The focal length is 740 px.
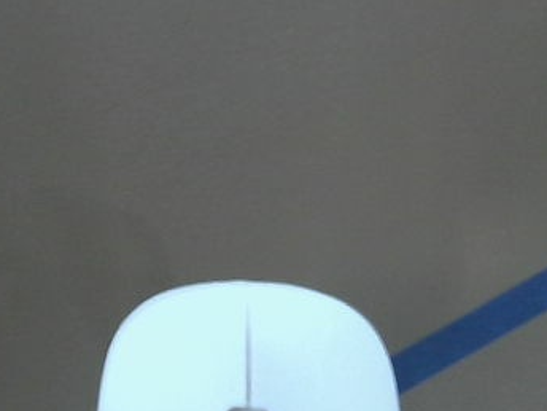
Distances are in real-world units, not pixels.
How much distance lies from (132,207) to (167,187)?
0.034 feet

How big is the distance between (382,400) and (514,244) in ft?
0.297

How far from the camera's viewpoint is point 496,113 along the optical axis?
0.656 ft

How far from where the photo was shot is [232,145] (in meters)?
0.187

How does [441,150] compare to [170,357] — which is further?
[441,150]

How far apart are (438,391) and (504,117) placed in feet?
0.240

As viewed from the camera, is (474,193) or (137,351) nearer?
(137,351)

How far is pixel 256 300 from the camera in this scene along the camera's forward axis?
12.7cm

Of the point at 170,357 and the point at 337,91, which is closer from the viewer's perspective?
the point at 170,357

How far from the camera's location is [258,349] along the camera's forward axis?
0.412 feet

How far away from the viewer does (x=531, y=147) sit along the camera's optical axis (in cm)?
20.2

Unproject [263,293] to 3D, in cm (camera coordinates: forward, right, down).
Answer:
(12.8, -0.2, 1.5)

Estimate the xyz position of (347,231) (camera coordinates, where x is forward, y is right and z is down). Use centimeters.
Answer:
(19.4, 1.9, 0.7)

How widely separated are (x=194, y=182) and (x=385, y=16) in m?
0.064

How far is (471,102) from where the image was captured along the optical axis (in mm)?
198

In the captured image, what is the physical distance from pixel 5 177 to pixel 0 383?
0.052 m

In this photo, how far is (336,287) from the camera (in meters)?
0.194

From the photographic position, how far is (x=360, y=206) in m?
0.194

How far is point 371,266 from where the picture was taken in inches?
7.70

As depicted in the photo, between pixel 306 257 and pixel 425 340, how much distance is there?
3.8cm

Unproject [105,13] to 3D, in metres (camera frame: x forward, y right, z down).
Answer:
(0.180, -0.041, -0.047)
